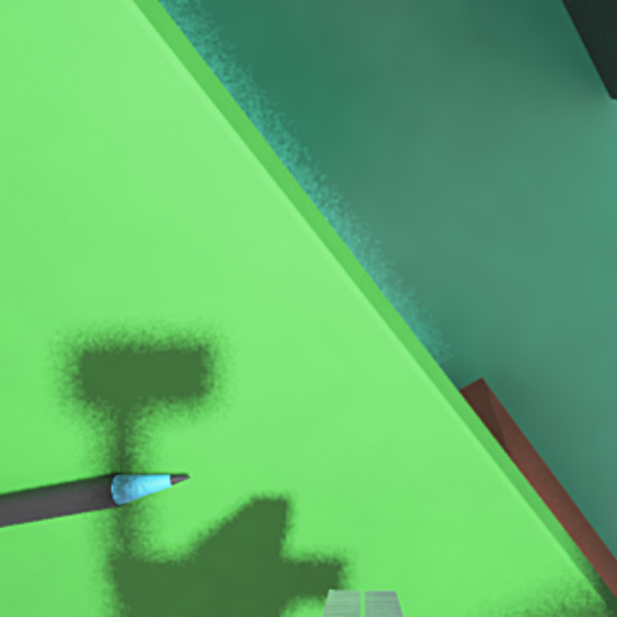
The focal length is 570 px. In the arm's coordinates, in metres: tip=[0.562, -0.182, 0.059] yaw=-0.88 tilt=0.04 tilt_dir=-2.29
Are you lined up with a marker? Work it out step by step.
Marker: pixel (59, 501)
Going straight down, the gripper lands at: (359, 368)
Error right in the picture ≈ -0.119 m
Error up in the picture ≈ -0.052 m
Picture right, in the arm's axes = (cos(yaw), sin(yaw)) = (cos(-0.88), sin(-0.88)) = (0.637, -0.771)
Picture up, in the arm's axes = (-sin(yaw), cos(yaw)) = (0.771, 0.637)
Move = error right × picture right + error up × picture up = -0.119 × (0.637, -0.771) + (-0.052) × (0.771, 0.637) = (-0.116, 0.059) m
Target = tip + move = (0.562, -0.182) + (-0.116, 0.059) = (0.446, -0.123) m
Distance to move = √((-0.116)² + 0.059²) = 0.130 m
Lined up (within 0.02 m)? 0.130 ≥ 0.02, so no
